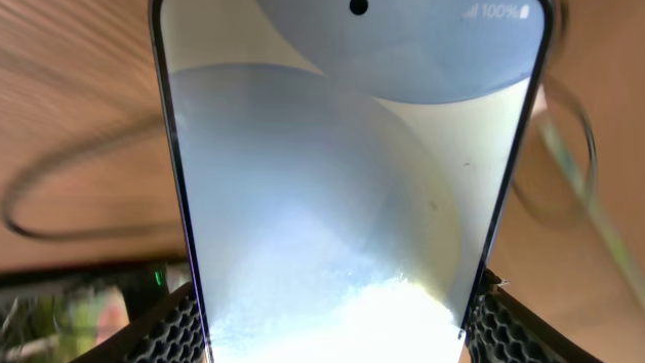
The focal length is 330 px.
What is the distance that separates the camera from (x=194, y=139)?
0.231 ft

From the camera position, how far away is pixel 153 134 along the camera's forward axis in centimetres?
21.4

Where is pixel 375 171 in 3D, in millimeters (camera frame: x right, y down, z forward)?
(12, -2, 74)

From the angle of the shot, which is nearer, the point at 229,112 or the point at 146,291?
the point at 229,112

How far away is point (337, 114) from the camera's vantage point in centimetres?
6.9

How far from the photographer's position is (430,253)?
0.083 meters

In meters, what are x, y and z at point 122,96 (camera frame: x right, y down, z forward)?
(-0.103, -0.044, 0.171)

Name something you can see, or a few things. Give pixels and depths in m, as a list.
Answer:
- phone (343, 202): 0.077 m

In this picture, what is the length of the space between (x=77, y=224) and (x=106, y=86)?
197mm

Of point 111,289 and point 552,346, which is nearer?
point 552,346

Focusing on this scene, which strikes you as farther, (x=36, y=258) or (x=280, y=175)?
(x=36, y=258)

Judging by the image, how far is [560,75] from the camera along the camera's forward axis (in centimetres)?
45.1

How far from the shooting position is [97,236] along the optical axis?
34.7 centimetres

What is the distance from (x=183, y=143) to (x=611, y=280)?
102.5 cm

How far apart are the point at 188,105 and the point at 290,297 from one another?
0.055 m

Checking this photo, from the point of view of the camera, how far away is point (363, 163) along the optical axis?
0.073 meters

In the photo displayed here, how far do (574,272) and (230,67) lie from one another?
3.267ft

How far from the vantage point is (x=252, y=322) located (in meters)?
0.092
